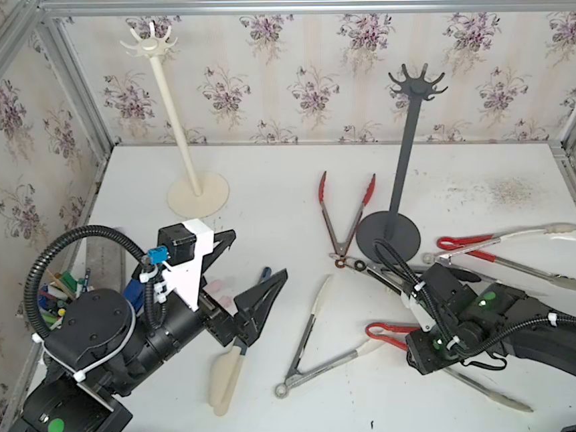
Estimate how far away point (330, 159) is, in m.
1.228
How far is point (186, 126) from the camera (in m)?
1.231
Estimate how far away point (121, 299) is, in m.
0.442
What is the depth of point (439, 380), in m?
0.862
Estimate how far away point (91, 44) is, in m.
1.056
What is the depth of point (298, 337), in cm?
90.8
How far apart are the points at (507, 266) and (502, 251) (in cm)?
3.1
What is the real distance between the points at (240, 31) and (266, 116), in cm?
23.3
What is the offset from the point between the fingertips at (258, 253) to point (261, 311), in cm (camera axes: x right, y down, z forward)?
0.9, 6.0, -4.1
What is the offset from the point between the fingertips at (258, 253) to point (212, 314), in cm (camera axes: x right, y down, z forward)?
-3.5, 5.1, -9.0
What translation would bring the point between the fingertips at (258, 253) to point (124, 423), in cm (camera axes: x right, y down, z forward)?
-11.5, 15.1, -11.6
